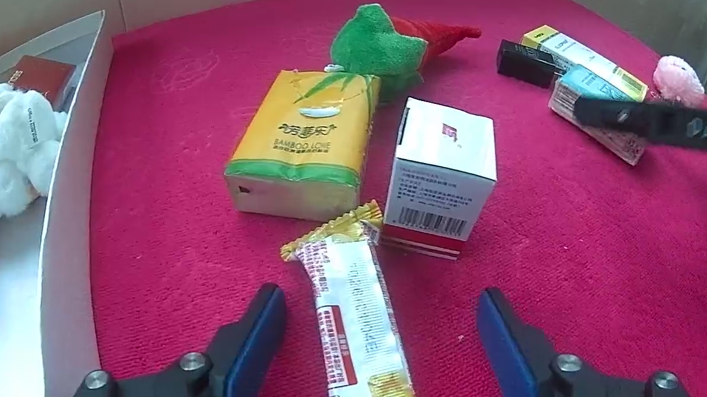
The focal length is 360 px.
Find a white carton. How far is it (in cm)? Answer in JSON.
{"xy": [445, 176], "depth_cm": 10.8}
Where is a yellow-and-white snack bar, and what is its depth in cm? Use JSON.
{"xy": [366, 327], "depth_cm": 9.7}
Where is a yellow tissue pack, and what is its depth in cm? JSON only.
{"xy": [302, 141], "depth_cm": 13.6}
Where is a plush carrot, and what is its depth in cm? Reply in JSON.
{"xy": [387, 43], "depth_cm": 17.0}
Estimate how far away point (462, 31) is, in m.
0.235
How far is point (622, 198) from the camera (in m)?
0.177
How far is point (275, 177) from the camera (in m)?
0.127
